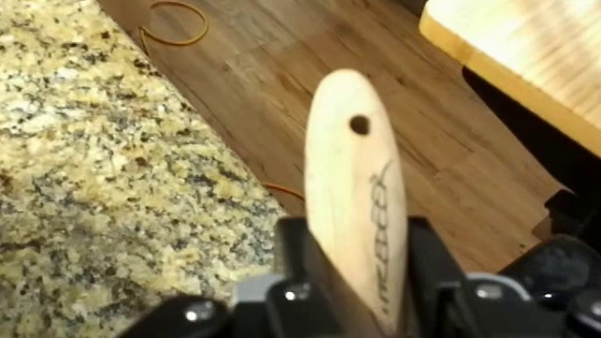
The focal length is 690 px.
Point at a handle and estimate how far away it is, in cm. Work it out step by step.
Pixel: (357, 213)
Edges: (318, 242), (406, 236)
Span in the image = √((406 − 318)² + (242 − 236)²) = 88 px
Physical span ≈ 1.9 cm
Depth = focal length × physical span ÷ span in the image = 690 × 1.9 ÷ 88 = 14.9 cm
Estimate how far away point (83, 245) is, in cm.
34.7
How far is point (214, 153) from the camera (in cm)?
39.7
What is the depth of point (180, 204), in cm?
37.0
